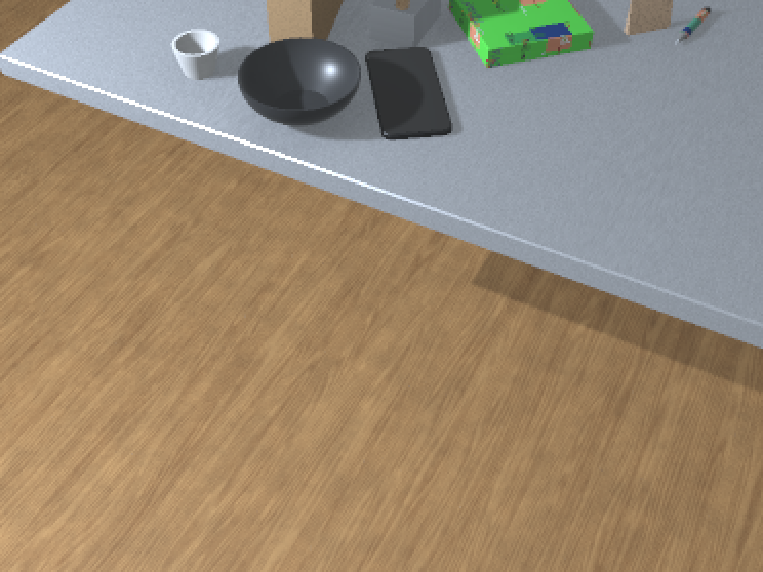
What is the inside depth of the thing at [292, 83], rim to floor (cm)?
4.6
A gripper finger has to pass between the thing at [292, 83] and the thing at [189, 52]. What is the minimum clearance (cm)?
5.0
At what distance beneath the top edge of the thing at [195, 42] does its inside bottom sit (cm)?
3.6
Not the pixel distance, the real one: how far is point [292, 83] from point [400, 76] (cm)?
12.3
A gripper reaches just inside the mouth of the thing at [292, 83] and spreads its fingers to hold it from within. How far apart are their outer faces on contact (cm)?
12.9
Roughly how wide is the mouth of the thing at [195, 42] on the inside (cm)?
4.7
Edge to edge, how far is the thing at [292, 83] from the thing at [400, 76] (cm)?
3.0
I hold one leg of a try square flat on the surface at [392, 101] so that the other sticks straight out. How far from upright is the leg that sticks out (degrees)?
0
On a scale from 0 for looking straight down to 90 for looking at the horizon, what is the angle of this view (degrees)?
42
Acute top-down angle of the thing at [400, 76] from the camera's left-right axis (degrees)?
82
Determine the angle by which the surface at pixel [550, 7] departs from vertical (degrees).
90
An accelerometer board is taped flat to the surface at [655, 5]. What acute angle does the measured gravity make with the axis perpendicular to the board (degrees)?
80
